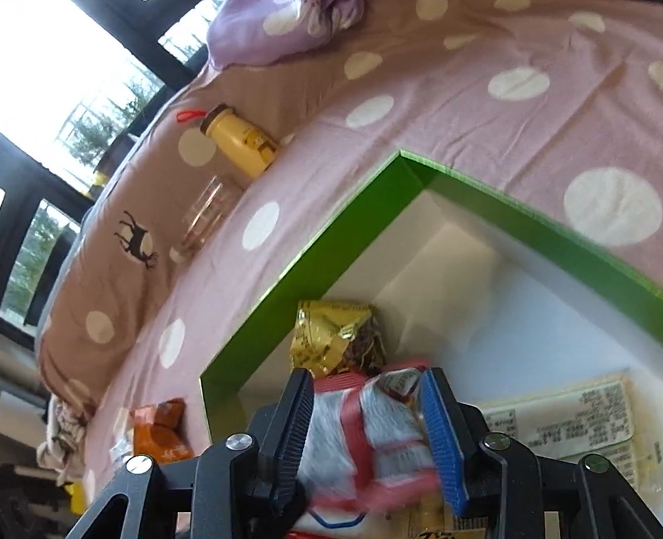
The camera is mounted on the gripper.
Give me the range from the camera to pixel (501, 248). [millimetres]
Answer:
185 mm.
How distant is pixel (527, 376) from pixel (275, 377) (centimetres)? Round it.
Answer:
About 17 cm.
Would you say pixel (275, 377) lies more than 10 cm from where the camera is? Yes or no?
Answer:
Yes.
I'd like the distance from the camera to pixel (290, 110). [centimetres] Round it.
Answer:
That's 53 cm.
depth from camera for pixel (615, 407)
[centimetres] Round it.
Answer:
Somewhere near 9 cm.
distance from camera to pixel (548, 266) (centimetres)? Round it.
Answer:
14 cm or so.
